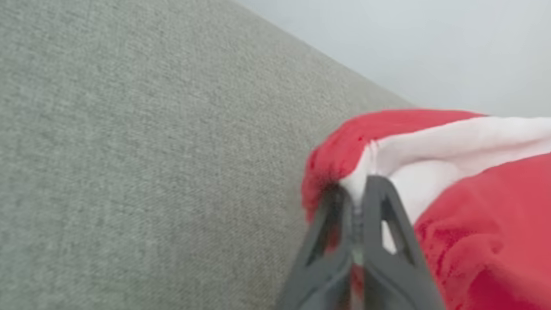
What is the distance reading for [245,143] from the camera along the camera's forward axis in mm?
200

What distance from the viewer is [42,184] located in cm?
13.3

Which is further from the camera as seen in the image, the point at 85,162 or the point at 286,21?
the point at 286,21

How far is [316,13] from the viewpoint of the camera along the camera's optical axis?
46.8cm

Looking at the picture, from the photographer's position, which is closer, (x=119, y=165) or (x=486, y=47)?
(x=119, y=165)

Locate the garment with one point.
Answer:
(550, 299)

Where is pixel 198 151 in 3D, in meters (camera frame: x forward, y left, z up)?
(0.179, 0.026, 0.001)

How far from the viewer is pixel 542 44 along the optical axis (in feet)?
1.696

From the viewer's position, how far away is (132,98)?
0.582 ft

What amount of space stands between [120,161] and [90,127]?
0.014 m

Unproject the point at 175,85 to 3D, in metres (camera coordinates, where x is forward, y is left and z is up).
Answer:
(0.198, 0.037, 0.026)

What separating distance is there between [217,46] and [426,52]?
1.087ft

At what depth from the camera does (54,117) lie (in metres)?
0.151

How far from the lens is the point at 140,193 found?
15.0 cm

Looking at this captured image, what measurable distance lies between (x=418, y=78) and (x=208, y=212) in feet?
1.399

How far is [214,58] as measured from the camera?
0.233 metres

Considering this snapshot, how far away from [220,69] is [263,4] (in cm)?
24.9

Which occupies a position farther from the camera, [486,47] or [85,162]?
[486,47]
